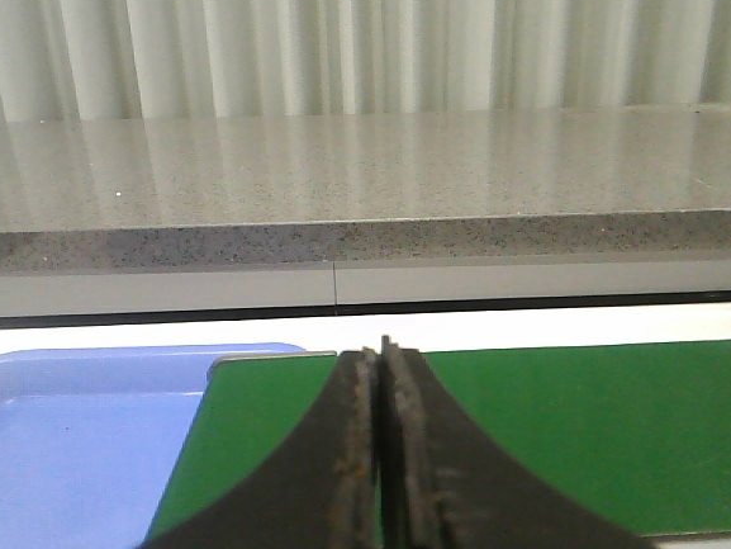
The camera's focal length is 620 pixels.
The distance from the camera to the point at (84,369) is 47.9cm.
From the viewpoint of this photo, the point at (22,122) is 107.5cm away.
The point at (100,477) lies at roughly 40.3cm from the camera.
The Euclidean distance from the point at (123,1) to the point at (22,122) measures 27.2cm.
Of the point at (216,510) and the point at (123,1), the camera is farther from the point at (123,1).
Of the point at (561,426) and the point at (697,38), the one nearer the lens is the point at (561,426).
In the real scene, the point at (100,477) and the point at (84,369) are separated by 10.5cm, point to point.
